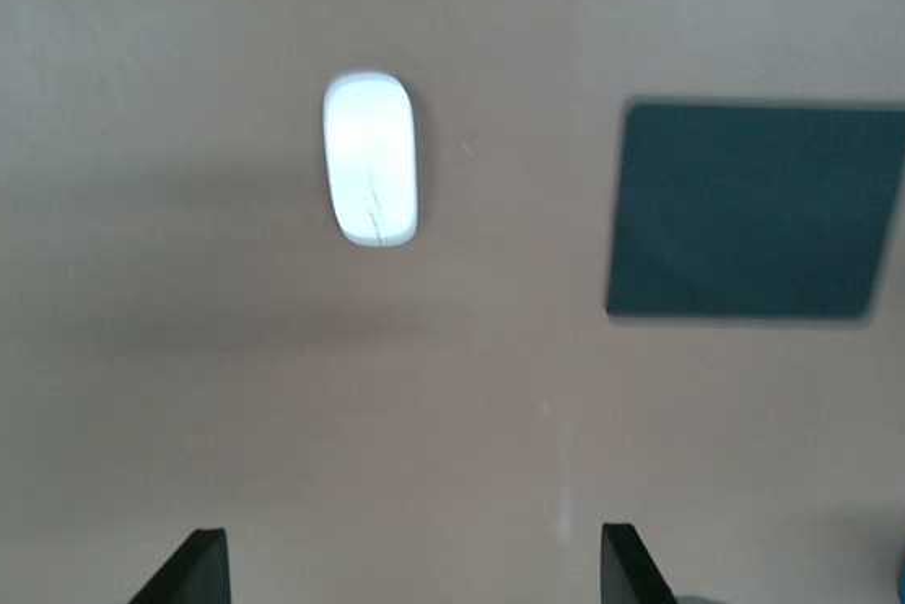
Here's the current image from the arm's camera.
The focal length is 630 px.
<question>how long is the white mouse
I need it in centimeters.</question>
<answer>11.9</answer>
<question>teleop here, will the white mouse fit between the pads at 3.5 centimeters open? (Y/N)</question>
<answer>N.</answer>
